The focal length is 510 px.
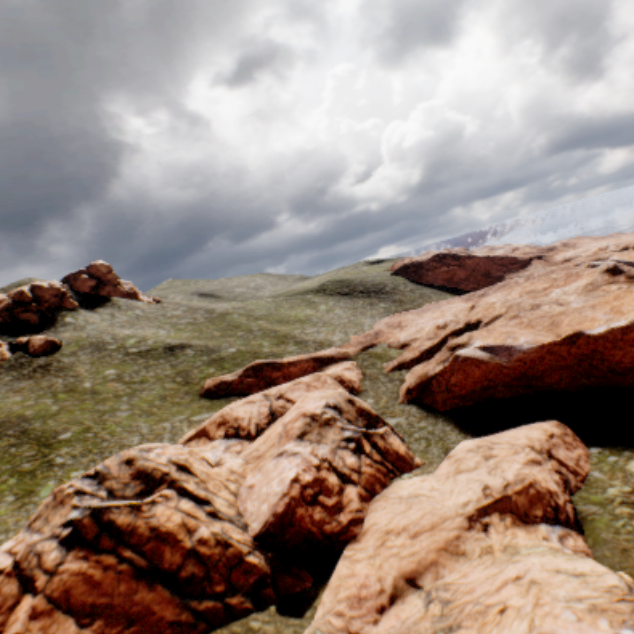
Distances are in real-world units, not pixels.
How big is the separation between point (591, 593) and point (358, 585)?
12.5 metres

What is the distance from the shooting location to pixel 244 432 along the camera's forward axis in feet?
153

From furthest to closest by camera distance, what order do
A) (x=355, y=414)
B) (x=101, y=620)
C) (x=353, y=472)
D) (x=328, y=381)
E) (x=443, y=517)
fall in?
(x=328, y=381) > (x=355, y=414) > (x=353, y=472) > (x=443, y=517) > (x=101, y=620)

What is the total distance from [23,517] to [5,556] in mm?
10896

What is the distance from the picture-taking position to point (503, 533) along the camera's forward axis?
3108 cm

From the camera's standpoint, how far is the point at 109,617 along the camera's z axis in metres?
28.1

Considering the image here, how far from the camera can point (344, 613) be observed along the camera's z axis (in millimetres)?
28665

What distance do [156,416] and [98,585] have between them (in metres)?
25.8

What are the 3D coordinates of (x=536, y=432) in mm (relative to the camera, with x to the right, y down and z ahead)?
(17188, 8849, 40380)

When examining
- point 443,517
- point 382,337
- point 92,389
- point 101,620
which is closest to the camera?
point 101,620

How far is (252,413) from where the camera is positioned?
48240mm

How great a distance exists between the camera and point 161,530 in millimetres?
31236

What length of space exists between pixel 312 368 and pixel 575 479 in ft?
99.3

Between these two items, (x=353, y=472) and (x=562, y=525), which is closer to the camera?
(x=562, y=525)

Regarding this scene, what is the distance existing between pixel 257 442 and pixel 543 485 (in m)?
22.5

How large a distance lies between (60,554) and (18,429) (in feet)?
90.1

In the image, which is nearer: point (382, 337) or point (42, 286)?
point (382, 337)

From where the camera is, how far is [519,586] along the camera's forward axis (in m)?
23.3

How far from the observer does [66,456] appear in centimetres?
4692

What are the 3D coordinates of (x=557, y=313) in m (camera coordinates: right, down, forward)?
(26.61, -0.43, 55.46)

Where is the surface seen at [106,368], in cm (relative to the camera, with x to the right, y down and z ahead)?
(-2522, 588, 6503)

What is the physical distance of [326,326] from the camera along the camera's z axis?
76606mm
